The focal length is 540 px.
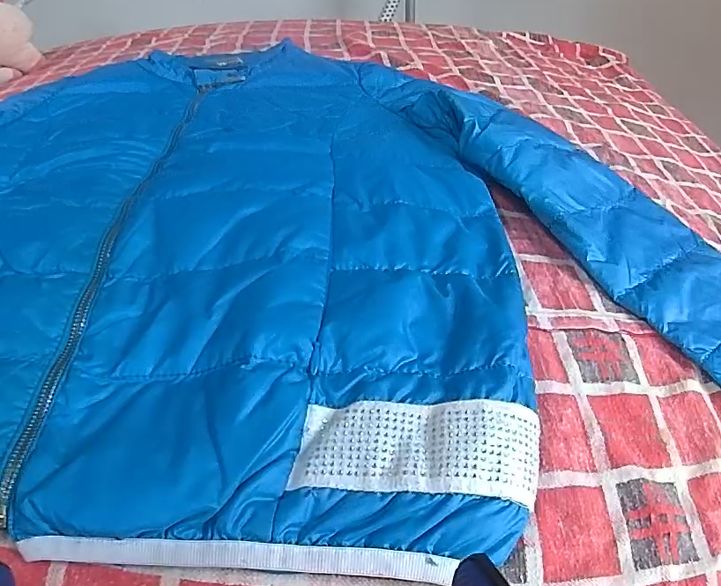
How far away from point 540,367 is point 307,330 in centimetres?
12.3

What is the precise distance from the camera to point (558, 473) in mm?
222

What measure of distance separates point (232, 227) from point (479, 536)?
0.197 meters

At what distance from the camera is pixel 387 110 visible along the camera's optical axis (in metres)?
0.456

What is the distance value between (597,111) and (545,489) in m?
0.536

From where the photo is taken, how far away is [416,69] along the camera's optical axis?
24.41 inches

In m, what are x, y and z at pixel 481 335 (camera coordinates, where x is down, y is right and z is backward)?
(0.017, 0.055, -0.243)

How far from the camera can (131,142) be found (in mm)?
383

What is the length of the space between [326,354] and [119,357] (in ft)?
0.306

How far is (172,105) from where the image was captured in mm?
461

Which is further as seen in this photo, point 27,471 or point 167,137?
point 167,137

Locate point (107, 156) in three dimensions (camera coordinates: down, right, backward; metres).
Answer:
(-0.108, -0.178, -0.362)

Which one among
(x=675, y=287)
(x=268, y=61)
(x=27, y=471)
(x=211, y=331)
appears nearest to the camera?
(x=27, y=471)

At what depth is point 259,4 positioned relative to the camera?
1095 mm

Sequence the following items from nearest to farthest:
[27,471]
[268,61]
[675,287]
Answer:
1. [27,471]
2. [675,287]
3. [268,61]

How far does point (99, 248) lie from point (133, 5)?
108.3 cm

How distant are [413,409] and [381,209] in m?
0.138

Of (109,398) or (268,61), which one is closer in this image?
(109,398)

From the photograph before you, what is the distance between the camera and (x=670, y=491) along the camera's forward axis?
0.722 ft

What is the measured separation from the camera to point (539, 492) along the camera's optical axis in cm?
21.4

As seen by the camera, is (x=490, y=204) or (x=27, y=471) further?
(x=490, y=204)

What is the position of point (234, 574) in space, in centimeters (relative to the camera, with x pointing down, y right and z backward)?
(10.1, -4.3, -17.2)

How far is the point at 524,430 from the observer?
20.9cm
